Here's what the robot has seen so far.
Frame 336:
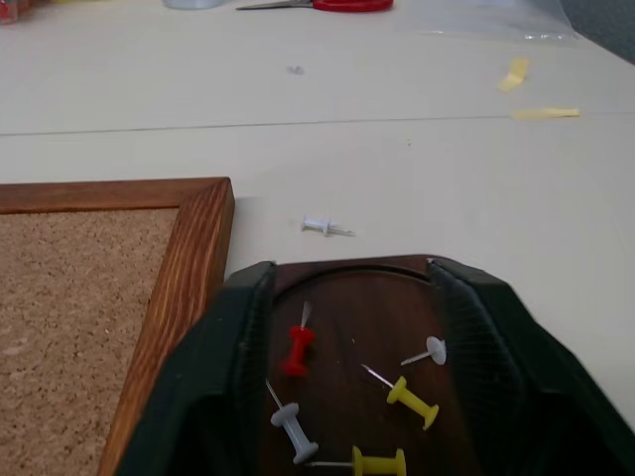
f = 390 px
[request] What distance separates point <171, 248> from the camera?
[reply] 14.5 centimeters.
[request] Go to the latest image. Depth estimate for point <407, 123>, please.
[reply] 24.1 centimeters.
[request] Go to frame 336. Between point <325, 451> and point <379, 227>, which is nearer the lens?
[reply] Point <325, 451>.
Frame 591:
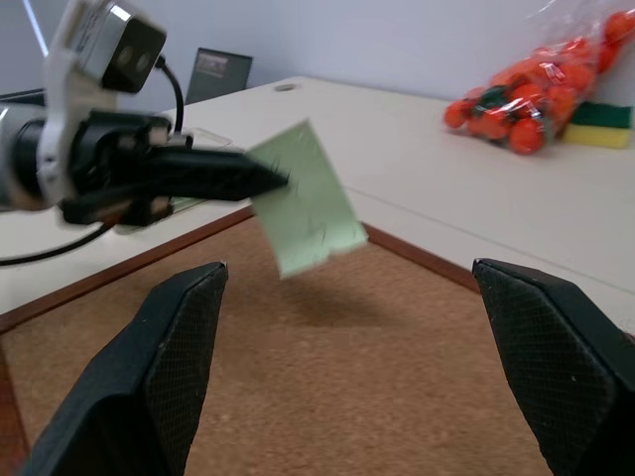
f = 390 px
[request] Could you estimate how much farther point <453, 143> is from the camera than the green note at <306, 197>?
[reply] 28.8 centimeters.
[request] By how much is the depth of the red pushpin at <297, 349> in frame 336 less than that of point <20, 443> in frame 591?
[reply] 7.3 centimeters.
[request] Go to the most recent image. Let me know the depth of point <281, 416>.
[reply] 19.3 centimeters.
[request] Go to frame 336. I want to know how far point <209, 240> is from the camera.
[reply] 14.7 centimeters.
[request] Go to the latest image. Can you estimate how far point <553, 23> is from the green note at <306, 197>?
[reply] 53.7 centimeters.
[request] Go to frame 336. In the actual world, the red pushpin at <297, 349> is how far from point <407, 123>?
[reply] 17.3 centimeters.
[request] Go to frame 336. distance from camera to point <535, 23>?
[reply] 38.6 centimeters.
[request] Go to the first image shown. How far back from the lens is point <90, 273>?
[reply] 14.0 centimeters.
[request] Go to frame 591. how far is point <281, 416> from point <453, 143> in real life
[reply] 43.8 centimeters.
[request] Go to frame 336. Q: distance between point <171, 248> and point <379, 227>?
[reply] 8.9 centimeters.
